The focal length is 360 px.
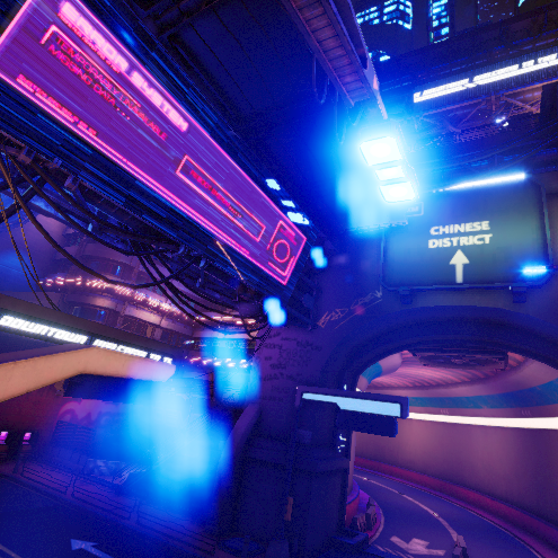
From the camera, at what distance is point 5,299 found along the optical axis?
23.5ft

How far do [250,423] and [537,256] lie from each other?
16.4 m

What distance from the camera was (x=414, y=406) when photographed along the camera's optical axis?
156 ft

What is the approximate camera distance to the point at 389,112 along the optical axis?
42676 millimetres

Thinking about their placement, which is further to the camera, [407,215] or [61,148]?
[407,215]

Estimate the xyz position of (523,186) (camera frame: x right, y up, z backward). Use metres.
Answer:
(12.04, 4.54, -17.04)

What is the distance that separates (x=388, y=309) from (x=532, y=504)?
23307 millimetres

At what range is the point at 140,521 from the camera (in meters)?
18.0

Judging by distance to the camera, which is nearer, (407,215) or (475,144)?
(407,215)

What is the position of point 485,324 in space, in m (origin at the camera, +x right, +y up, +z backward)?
(10.99, -2.39, -18.51)

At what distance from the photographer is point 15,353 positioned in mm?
2135

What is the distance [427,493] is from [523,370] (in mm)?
23671

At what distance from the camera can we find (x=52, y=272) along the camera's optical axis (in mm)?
39382

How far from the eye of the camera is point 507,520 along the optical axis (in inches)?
1166

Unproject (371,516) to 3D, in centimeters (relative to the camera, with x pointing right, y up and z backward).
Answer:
(588, -1500, -2237)

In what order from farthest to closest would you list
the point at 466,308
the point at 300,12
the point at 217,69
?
the point at 466,308 > the point at 217,69 > the point at 300,12

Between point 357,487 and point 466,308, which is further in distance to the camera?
point 357,487

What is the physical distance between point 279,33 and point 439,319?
52.1 feet

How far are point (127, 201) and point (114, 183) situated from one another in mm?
606

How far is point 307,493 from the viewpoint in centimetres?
1713

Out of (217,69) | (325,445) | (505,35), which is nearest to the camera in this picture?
(217,69)

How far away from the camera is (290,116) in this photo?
12813 mm

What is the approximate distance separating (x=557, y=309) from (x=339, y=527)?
53.8 feet
